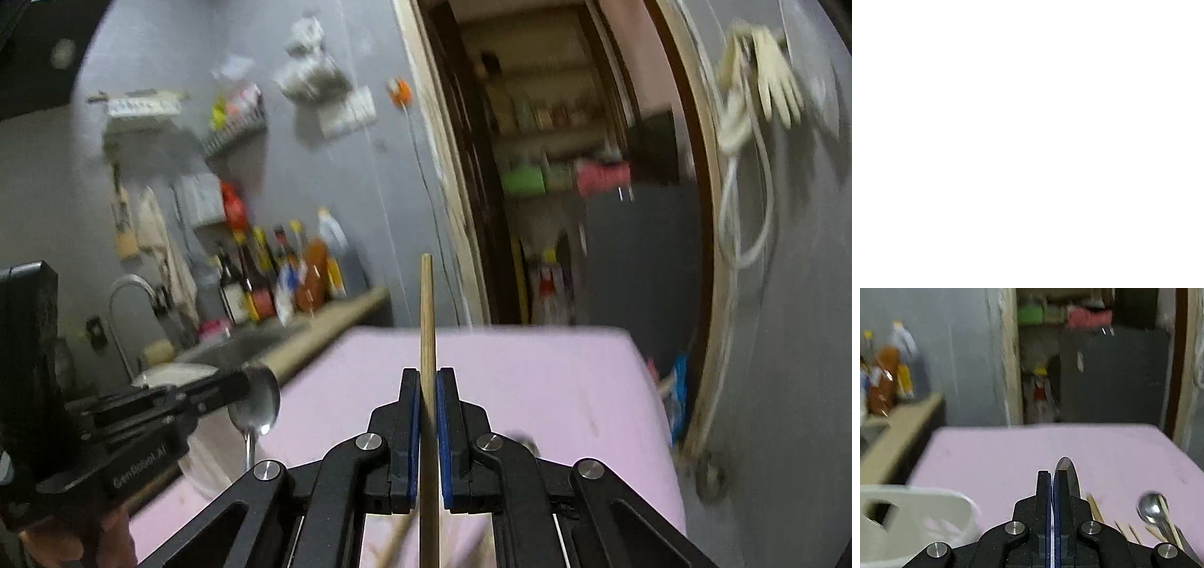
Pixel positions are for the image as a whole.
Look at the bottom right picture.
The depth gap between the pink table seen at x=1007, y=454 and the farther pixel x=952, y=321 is 26.4 cm.
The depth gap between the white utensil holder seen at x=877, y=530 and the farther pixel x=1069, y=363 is 121.4 cm.
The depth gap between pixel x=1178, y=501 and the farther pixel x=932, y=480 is 7.9 cm.
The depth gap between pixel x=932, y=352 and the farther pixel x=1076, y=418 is 71.4 cm.
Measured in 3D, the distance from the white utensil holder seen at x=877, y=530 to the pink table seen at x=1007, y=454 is 26.7 cm.
